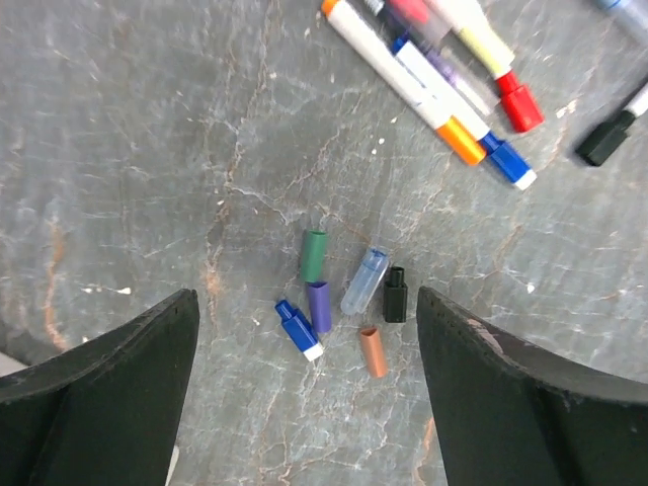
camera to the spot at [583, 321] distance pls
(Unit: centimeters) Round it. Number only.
28
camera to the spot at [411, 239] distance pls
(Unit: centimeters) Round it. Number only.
27
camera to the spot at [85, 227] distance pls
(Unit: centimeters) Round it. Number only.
27
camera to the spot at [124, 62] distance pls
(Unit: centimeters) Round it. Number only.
24
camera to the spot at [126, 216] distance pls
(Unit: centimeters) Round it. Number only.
26
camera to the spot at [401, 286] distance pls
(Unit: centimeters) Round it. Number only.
27
